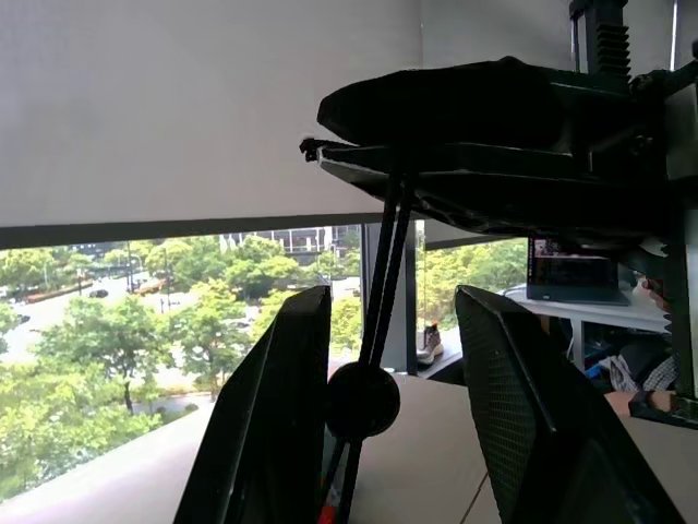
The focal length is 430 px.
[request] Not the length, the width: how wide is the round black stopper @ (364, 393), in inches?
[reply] 0.6 inches
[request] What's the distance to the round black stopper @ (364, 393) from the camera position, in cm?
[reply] 9.4 centimetres
